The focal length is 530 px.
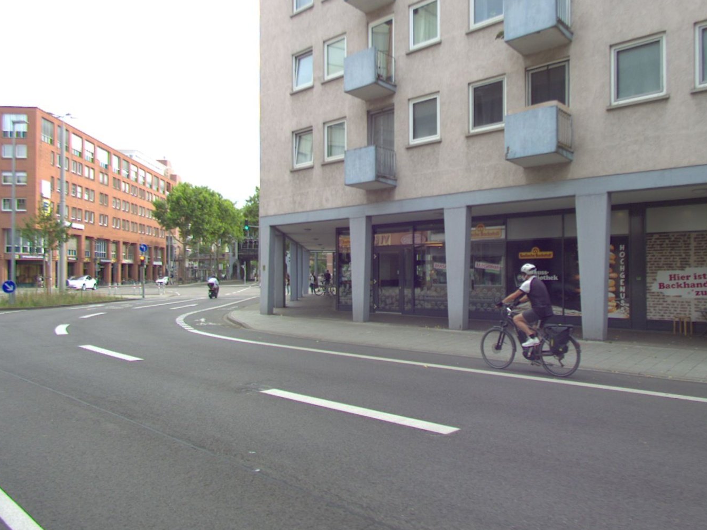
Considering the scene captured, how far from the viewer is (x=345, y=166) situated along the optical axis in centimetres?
1626

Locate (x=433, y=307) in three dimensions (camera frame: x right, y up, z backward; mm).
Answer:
(2891, -1488, -18744)

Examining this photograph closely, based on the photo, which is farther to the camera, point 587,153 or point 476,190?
point 476,190

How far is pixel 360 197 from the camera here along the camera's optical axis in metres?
17.2

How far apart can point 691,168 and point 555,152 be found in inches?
109

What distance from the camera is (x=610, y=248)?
11772 mm

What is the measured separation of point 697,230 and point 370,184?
29.6ft

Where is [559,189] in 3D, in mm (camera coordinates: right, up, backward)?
(5016, 1777, -12480)

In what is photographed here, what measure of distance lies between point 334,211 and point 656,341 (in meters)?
10.6

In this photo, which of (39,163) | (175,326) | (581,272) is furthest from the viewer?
(39,163)

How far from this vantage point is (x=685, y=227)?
13.1m

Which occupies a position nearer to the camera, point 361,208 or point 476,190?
point 476,190

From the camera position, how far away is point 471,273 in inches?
571

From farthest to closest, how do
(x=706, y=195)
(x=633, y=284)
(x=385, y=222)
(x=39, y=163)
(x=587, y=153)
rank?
(x=39, y=163), (x=385, y=222), (x=633, y=284), (x=706, y=195), (x=587, y=153)

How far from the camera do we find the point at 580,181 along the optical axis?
12.1 m

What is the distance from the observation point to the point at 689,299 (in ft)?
42.8

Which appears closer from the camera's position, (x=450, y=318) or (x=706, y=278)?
(x=706, y=278)

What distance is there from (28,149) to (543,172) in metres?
73.3

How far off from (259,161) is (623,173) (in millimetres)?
13715

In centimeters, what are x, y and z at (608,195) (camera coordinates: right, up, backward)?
(586, 155, -1168)

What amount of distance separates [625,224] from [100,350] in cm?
1322

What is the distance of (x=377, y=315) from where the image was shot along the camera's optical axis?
19.3 meters

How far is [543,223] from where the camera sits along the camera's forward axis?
621 inches
